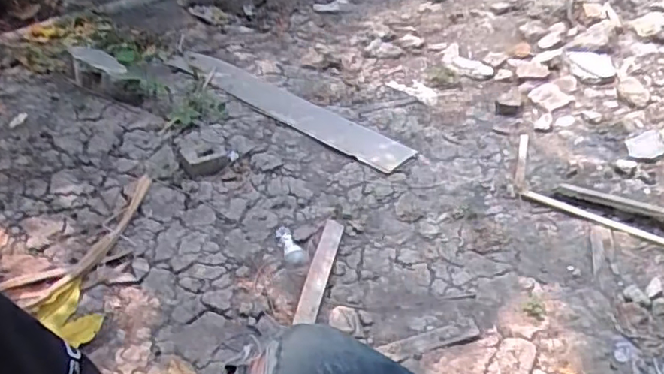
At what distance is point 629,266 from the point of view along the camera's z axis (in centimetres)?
118.4

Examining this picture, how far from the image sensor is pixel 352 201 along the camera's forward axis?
132.0 cm

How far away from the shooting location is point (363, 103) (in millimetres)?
1603

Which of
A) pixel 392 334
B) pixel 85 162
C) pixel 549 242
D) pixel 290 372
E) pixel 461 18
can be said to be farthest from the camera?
pixel 461 18

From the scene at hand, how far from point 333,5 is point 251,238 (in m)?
1.127

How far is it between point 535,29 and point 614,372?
3.879 feet

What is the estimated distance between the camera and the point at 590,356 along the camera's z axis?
1015mm

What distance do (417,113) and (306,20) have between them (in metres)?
0.627

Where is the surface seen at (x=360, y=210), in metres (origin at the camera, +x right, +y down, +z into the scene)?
(0.062, 0.052, 1.304)

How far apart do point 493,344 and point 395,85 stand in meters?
0.843

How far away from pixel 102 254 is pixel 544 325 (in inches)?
33.35

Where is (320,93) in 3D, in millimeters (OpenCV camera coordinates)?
(-33, -265, 1666)

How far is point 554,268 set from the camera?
3.872ft

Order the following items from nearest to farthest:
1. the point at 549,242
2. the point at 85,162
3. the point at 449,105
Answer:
the point at 549,242 < the point at 85,162 < the point at 449,105

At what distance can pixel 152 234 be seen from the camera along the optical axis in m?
1.212

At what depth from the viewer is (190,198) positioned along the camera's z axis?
1301 millimetres

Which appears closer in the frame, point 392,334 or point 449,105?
point 392,334

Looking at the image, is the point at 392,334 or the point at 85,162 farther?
the point at 85,162

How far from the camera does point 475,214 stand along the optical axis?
1.295 metres

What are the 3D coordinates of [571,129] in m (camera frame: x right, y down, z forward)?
(0.609, -0.146, 1.492)

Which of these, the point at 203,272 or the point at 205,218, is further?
the point at 205,218

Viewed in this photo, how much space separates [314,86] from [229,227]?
0.596 m

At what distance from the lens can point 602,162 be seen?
4.586ft
